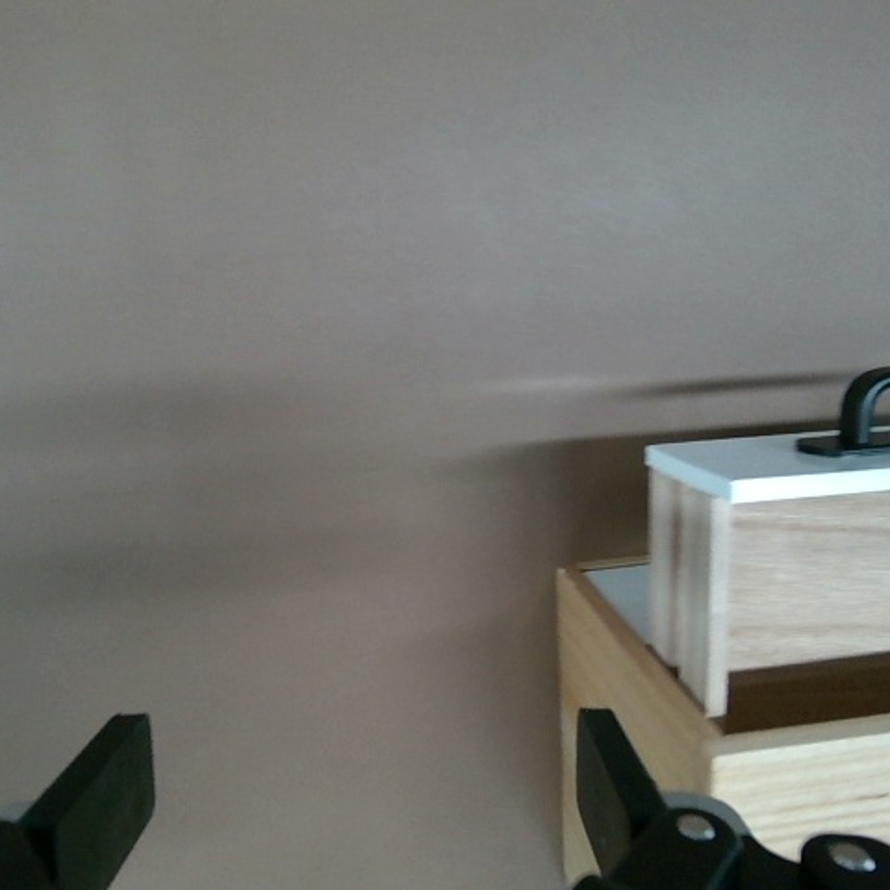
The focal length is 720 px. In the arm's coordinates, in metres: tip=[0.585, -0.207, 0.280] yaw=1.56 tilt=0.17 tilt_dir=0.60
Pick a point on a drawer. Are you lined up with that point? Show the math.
Drawer: pixel (816, 555)
Spot straight below the gripper: (350, 450)
Gap right in the picture ≈ 0.228 m
Gap up in the picture ≈ -0.038 m
Picture right, in the arm's axes = (cos(yaw), sin(yaw)) = (cos(1.56), sin(1.56)) = (0.011, 1.000)
Picture up, in the arm's axes = (-sin(yaw), cos(yaw)) = (-1.000, 0.011)
Move = gap right · picture right + gap up · picture up = 0.228 · (0.011, 1.000) + (-0.038) · (-1.000, 0.011) = (0.041, 0.228) m
New position = tip + move = (0.585, -0.207) + (0.041, 0.228) = (0.626, 0.021) m
Length of the move = √(0.041² + 0.228²) = 0.232 m
Lined up (within 0.02 m)? 0.232 ≥ 0.02, so no
